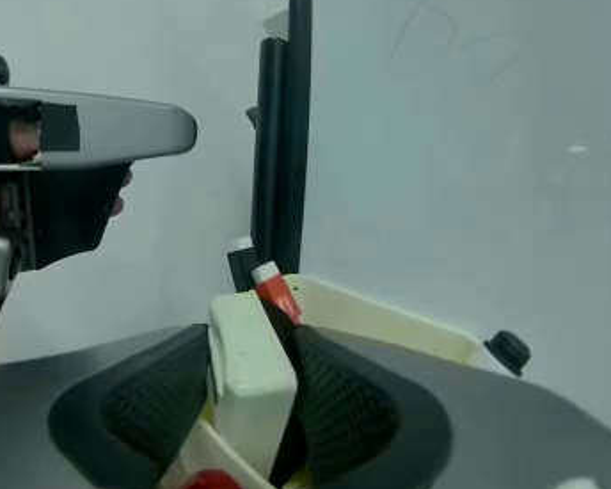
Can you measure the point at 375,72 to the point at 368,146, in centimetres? around 4.2 cm
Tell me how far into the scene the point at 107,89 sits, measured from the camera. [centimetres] around 50.0 cm
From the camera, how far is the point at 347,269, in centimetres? around 16.6 cm
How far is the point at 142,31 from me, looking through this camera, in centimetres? around 51.2 cm
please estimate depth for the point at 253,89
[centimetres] around 83.7 cm
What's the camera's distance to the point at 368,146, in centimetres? around 14.3 cm
